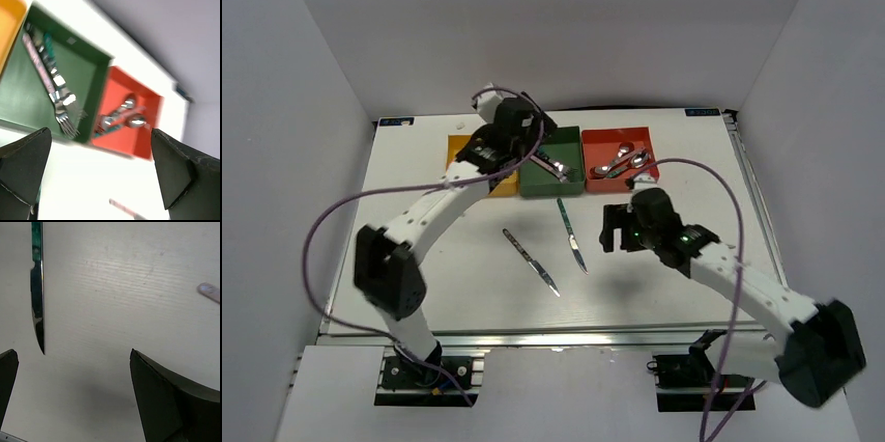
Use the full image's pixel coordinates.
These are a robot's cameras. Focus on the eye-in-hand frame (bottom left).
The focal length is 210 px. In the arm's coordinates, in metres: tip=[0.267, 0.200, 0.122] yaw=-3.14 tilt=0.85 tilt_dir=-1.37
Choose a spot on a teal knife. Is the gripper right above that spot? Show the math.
Teal knife: at (36, 301)
Spot straight below the gripper: (97, 340)
Gap right in the picture ≈ -0.081 m
Gap up in the picture ≈ 0.049 m
Picture right, in the arm's axes = (cos(yaw), sin(yaw)) = (cos(-3.14), sin(-3.14)) = (-1.000, -0.002)
Picture up, in the arm's axes = (-sin(yaw), cos(yaw)) = (0.002, -1.000)
Move = gap right * picture right + gap up * picture up = -0.081 * (-1.000, -0.002) + 0.049 * (0.002, -1.000) = (0.081, -0.049) m
Goal = tip + move = (0.267, 0.200) + (0.081, -0.049) = (0.348, 0.151) m
Length of the move = sqrt(0.081^2 + (-0.049)^2) = 0.095 m
Lined up (within 0.02 m)? 0.095 >= 0.02, so no
